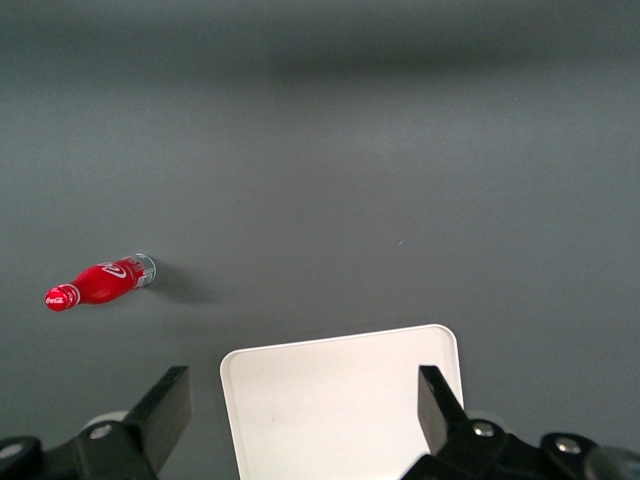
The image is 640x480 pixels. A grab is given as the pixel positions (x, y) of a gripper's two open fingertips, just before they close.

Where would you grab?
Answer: [[70, 323], [72, 267]]

